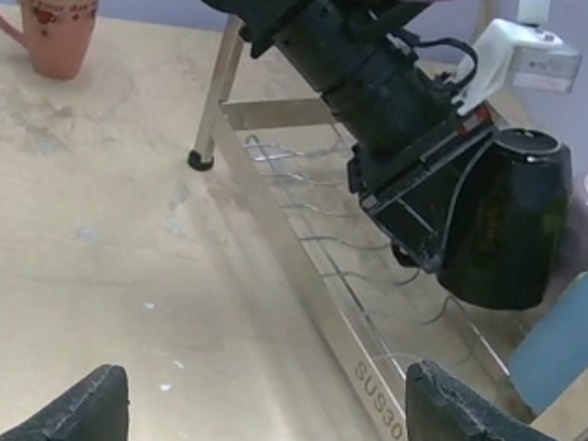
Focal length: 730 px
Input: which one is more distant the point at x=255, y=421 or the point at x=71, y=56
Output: The point at x=71, y=56.
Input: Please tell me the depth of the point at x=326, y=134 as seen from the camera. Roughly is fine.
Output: 30 inches.
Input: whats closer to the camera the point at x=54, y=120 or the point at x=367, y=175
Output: The point at x=367, y=175.
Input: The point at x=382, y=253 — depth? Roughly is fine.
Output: 25 inches.
